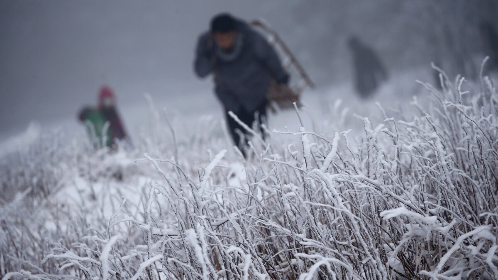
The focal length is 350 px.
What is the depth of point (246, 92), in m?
3.578
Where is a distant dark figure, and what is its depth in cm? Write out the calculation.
Location: (239, 70)
Edges: (223, 13), (244, 152)
Apparent size = √((244 − 223)² + (152 − 13)²) = 141 px
True size ≈ 145.0 cm
Depth = focal length × true size ÷ apparent size = 350 × 145.0 ÷ 141 = 359.9 cm
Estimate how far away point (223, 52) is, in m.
3.494
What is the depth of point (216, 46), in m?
3.505
